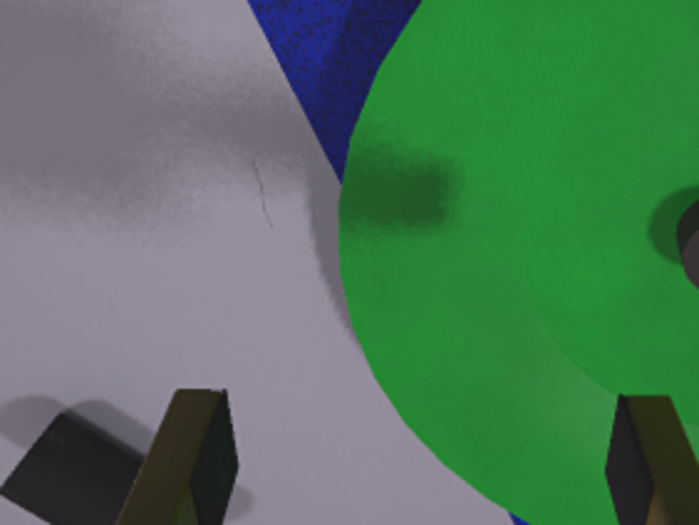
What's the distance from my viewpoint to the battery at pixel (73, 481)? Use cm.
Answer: 27.2 centimetres
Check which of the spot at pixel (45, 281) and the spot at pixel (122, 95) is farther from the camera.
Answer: the spot at pixel (45, 281)
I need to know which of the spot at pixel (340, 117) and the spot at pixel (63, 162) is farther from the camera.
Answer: the spot at pixel (63, 162)
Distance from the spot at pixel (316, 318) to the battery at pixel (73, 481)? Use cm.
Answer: 11.2 centimetres
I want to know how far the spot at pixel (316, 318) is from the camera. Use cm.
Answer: 23.4 centimetres
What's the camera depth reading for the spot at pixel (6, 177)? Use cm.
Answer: 23.3 centimetres
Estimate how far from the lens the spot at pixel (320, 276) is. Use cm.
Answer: 22.4 centimetres
